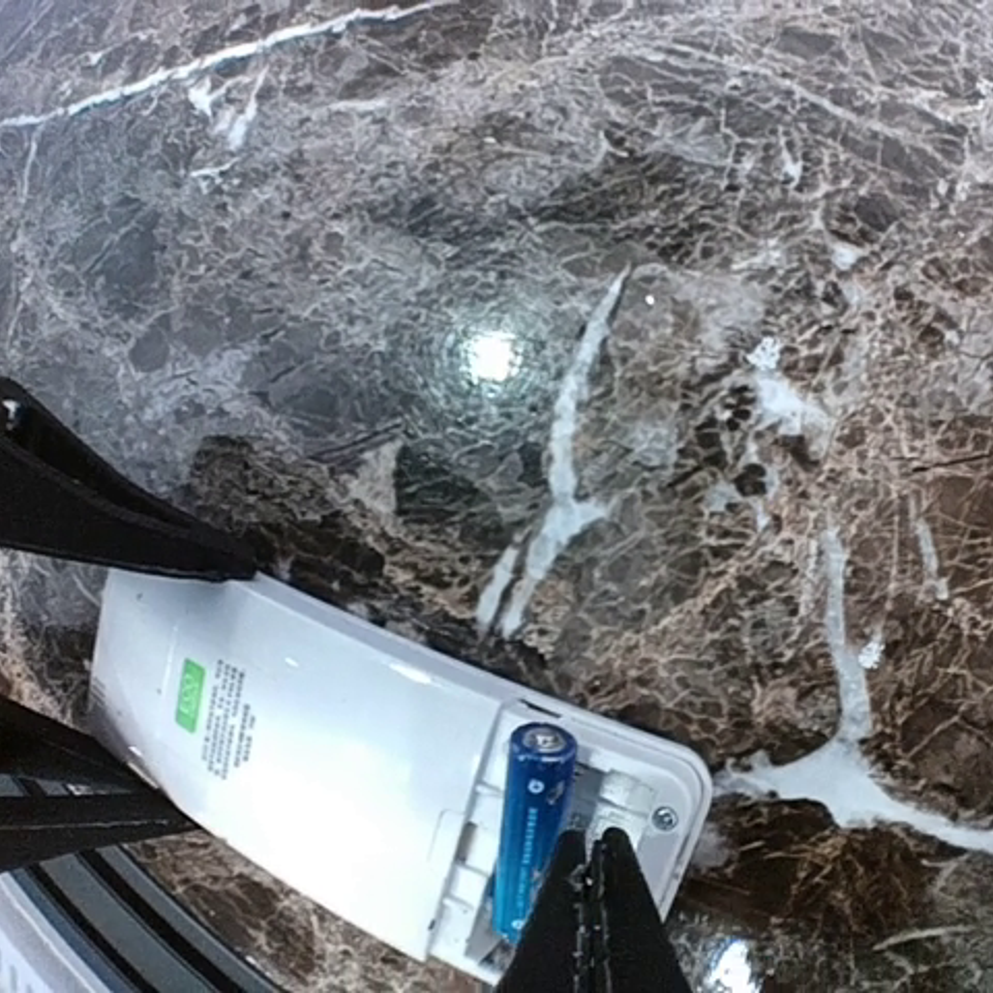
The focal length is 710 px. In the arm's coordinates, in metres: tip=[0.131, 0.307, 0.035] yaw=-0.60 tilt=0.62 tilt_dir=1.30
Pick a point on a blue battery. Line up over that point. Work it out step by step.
Blue battery: at (540, 749)
Going straight down, the gripper lands at: (625, 807)
Offset right in the image ≈ -0.008 m
Offset up in the image ≈ 0.015 m
Image right, in the arm's axes = (cos(yaw), sin(yaw)) = (cos(-0.60), sin(-0.60)) = (0.825, -0.565)
Image up, in the arm's axes = (-sin(yaw), cos(yaw)) = (0.565, 0.825)
Move = offset right * image right + offset up * image up = -0.008 * (0.825, -0.565) + 0.015 * (0.565, 0.825) = (0.002, 0.017) m
Target = tip + move = (0.131, 0.307) + (0.002, 0.017) = (0.133, 0.324) m
Length of the move = sqrt(0.002^2 + 0.017^2) = 0.017 m
Already lined up (within 0.02 m)? 0.017 < 0.02, so yes
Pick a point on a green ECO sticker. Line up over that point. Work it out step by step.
Green ECO sticker: at (191, 677)
Going straight down, the gripper lands at: (625, 807)
Offset right in the image ≈ -0.085 m
Offset up in the image ≈ 0.020 m
Image right, in the arm's axes = (cos(yaw), sin(yaw)) = (cos(-0.60), sin(-0.60)) = (0.825, -0.565)
Image up, in the arm's axes = (-sin(yaw), cos(yaw)) = (0.565, 0.825)
Move = offset right * image right + offset up * image up = -0.085 * (0.825, -0.565) + 0.020 * (0.565, 0.825) = (-0.059, 0.065) m
Target = tip + move = (0.131, 0.307) + (-0.059, 0.065) = (0.072, 0.372) m
Length of the move = sqrt((-0.059)^2 + 0.065^2) = 0.088 m
Already lined up (within 0.02 m)? 0.088 >= 0.02, so no
